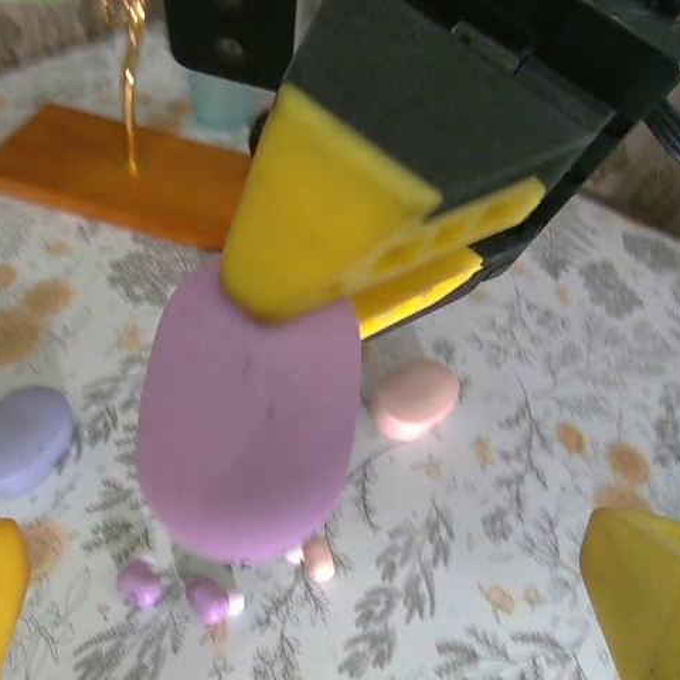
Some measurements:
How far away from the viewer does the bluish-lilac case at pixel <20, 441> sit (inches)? Maybe 10.9in.
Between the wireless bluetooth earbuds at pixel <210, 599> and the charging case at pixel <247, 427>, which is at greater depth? The wireless bluetooth earbuds is the more distant one.
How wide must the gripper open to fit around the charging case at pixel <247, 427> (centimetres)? roughly 4.0cm
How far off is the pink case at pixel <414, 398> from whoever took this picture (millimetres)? I'd say 334mm.
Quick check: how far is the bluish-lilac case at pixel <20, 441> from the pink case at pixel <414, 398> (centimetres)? I get 21.9cm.
